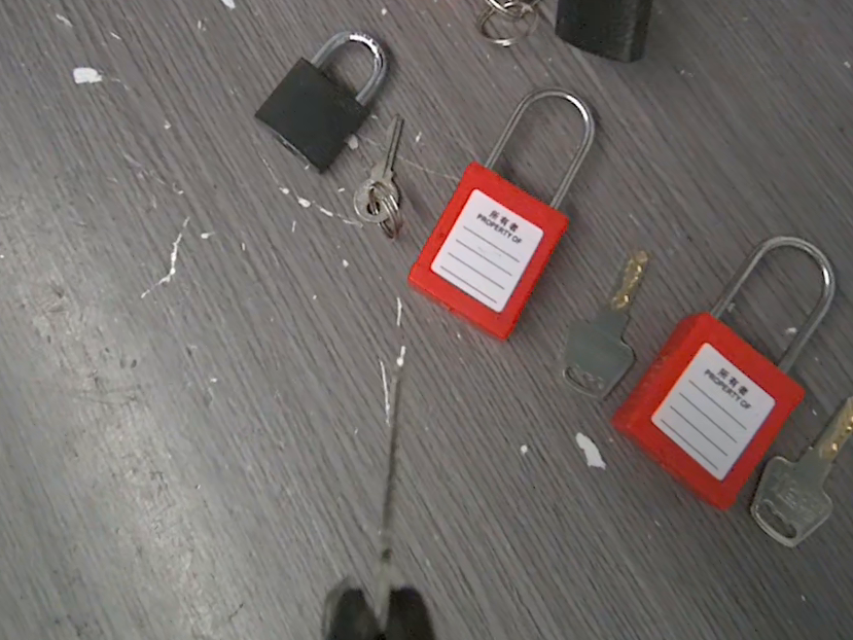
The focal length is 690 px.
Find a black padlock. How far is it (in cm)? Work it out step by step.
Location: (310, 111)
Opposite edges: (287, 145), (375, 39)
Apparent size = sqrt((375 - 287)^2 + (145 - 39)^2) = 138 px
Physical size ≈ 5.4 cm
Depth = focal length * physical size / apparent size = 690 * 5.4 / 138 = 27.0 cm
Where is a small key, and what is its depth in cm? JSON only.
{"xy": [789, 501], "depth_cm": 23.0}
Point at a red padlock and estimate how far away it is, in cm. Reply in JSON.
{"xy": [714, 398], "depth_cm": 22.0}
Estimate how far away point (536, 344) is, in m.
0.25
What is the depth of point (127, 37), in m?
0.28
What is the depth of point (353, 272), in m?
0.25
